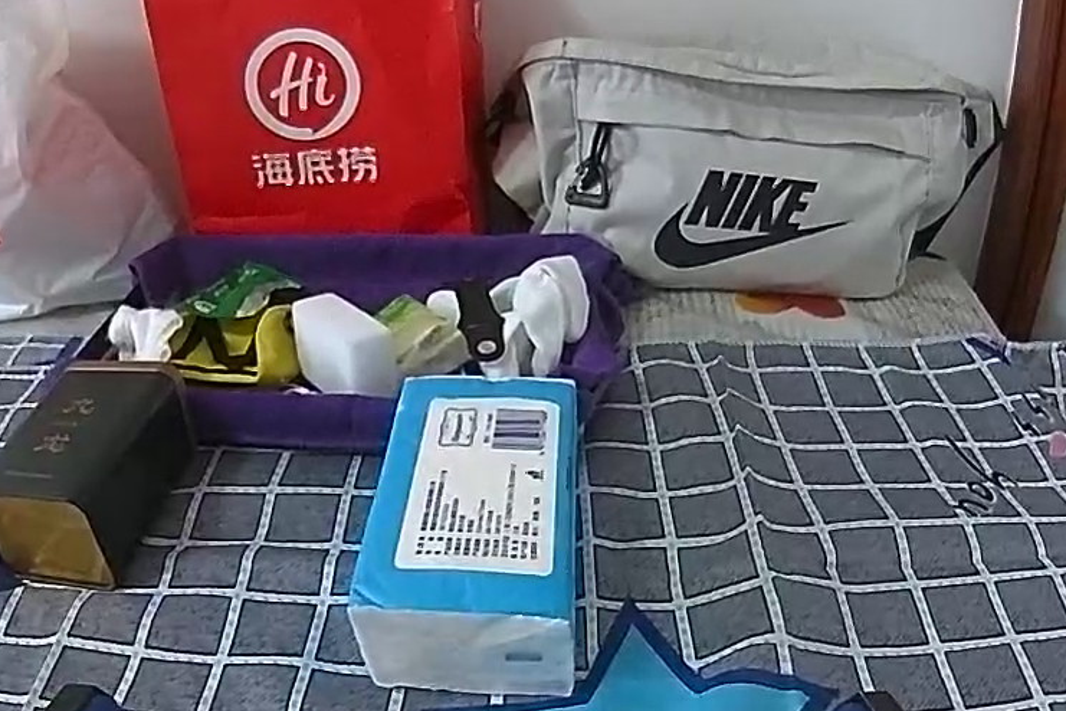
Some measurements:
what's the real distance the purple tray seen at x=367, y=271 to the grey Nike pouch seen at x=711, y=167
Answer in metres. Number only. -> 0.262
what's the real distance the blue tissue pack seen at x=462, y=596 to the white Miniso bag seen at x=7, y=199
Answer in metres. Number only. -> 0.462
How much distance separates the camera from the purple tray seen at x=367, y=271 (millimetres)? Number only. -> 651
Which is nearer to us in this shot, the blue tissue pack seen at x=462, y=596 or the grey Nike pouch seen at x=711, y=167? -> blue tissue pack
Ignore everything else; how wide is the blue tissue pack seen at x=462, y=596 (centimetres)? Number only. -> 9.0
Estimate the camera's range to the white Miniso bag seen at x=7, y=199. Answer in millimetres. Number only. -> 558
